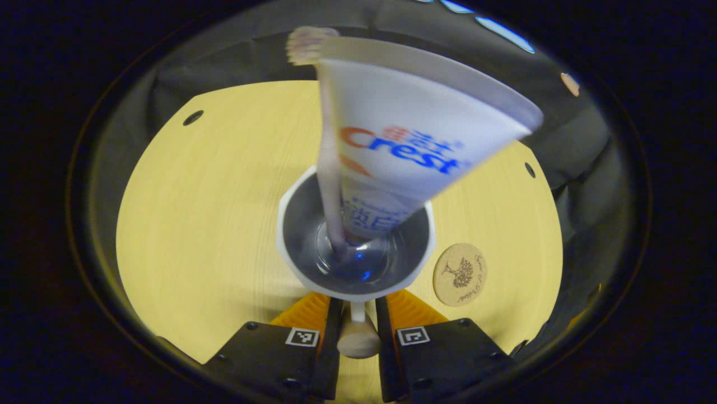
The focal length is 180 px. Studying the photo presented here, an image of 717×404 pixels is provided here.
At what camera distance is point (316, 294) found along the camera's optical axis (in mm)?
112

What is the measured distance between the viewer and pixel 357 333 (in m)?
0.075

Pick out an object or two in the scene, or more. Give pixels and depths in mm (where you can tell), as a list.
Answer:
- desktop [213, 214]: 177 mm
- white cup [355, 247]
- toothpaste [403, 151]
- coaster [460, 274]: 202 mm
- toothbrush [330, 185]

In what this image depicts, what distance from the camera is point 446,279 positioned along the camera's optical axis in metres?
0.196

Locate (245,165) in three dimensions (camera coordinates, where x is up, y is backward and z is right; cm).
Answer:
(6.5, -20.7, -15.7)

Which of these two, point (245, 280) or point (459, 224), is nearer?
point (245, 280)

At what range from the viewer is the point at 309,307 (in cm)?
9.6

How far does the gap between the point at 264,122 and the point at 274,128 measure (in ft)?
0.099

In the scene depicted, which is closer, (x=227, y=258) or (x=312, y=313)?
(x=312, y=313)

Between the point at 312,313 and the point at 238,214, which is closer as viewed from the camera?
the point at 312,313

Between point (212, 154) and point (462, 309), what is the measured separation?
46.8cm

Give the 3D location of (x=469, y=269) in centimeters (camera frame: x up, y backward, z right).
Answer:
(-10.1, -20.7, 15.9)

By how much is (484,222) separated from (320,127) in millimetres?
313

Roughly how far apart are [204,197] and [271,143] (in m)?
0.135

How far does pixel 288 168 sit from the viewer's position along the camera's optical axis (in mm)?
215

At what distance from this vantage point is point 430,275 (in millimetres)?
198

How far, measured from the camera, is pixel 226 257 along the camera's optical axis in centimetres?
16.3

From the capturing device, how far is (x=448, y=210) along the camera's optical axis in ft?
0.770
